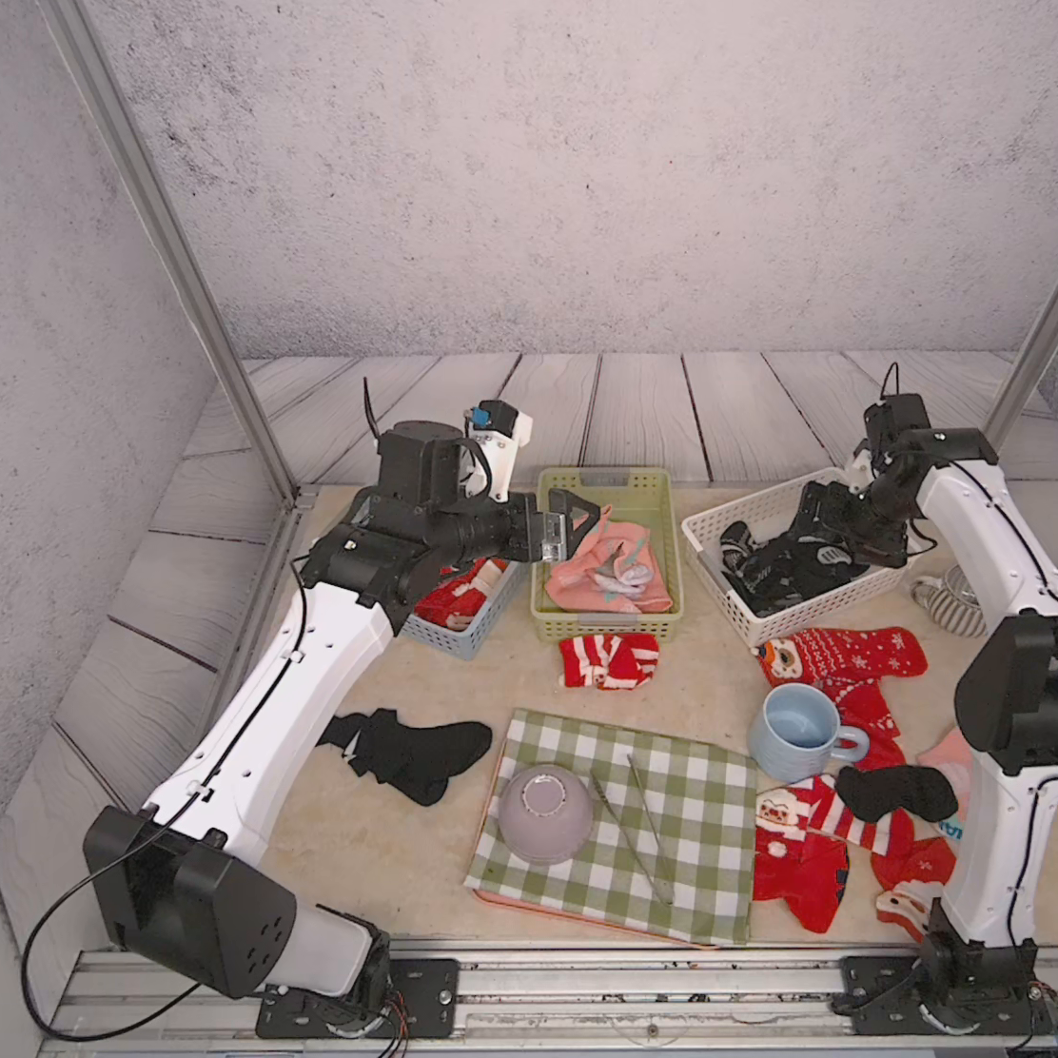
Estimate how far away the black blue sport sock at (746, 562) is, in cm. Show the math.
Edges: (719, 536), (772, 589)
Actual span ≈ 11.1 cm
Apparent span = sqrt((772 - 719)^2 + (589 - 536)^2) = 75 px
Focal length ≈ 720 px
Depth = focal length * actual span / apparent span = 720 * 11.1 / 75 = 106.6 cm
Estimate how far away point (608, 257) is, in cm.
96.6
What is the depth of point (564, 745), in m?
0.921
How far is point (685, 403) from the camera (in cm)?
115.4
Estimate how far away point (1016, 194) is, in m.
0.905
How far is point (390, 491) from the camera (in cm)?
56.3
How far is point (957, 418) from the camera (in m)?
1.174
